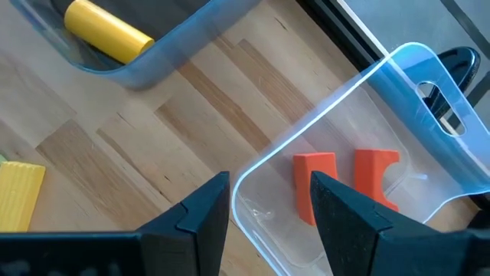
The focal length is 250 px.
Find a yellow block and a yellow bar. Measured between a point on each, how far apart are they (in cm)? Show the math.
Yellow block: at (21, 175), depth ≈ 19.5 cm
Yellow bar: at (94, 25), depth ≈ 20.1 cm
Difference in the image plane ≈ 13.3 cm
Depth difference = 20.1 − 19.5 = 0.6 cm
Distance = √(difference in the image plane² + depth difference²) = √(13.3² + 0.6²) = 13.3 cm
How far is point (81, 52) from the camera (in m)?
0.220
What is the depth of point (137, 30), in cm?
21.0
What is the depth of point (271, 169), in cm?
24.9
